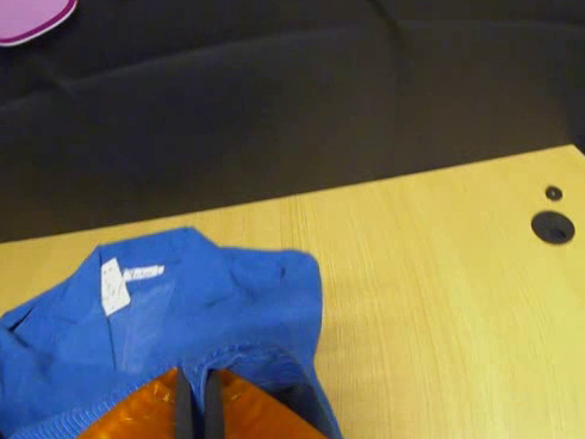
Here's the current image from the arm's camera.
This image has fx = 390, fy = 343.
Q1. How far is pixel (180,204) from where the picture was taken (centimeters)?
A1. 46.5 cm

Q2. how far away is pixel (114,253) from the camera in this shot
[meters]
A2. 0.422 m

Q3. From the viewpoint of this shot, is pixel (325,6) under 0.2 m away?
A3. No

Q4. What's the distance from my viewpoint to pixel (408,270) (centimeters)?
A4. 35.6 cm

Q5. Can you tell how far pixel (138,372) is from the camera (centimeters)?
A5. 29.8 cm

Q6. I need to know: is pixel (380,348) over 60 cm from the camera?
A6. No

